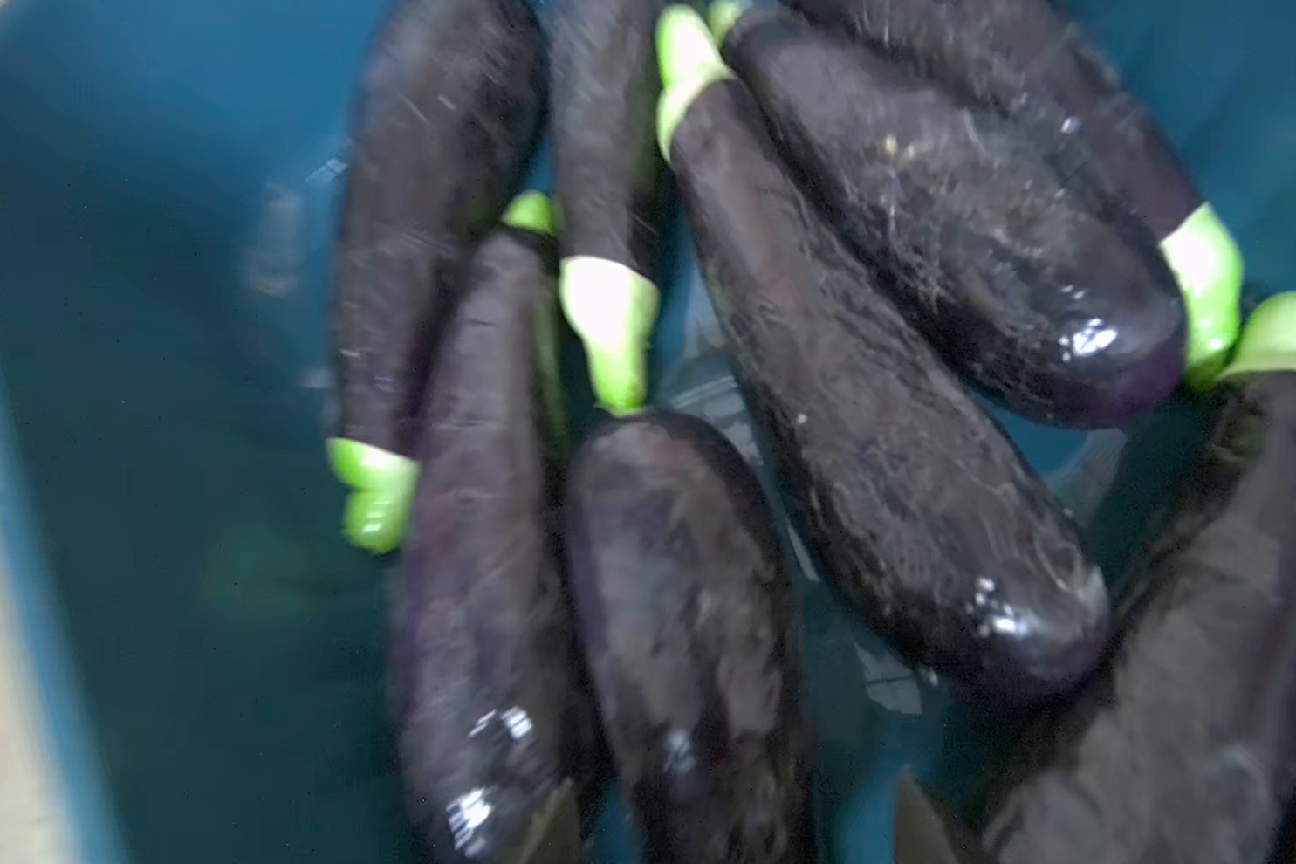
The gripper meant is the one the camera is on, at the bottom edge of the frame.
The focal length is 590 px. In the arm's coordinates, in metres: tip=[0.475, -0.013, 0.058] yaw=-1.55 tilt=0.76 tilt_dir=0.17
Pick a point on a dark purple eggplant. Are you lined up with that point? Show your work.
Dark purple eggplant: at (1027, 273)
Spot straight below the gripper: (736, 817)
Offset right in the picture ~ 0.057 m
Offset up in the picture ~ 0.093 m
Picture right, in the arm's axes = (cos(yaw), sin(yaw)) = (cos(-1.55), sin(-1.55)) = (0.021, -1.000)
Picture up, in the arm's axes = (-sin(yaw), cos(yaw)) = (1.000, 0.021)
Move = offset right * picture right + offset up * picture up = 0.057 * (0.021, -1.000) + 0.093 * (1.000, 0.021) = (0.094, -0.055) m
New position = tip + move = (0.475, -0.013) + (0.094, -0.055) = (0.569, -0.068) m
Distance to move = sqrt(0.094**2 + (-0.055)**2) = 0.109 m
Lined up (within 0.02 m)? 0.109 >= 0.02, so no
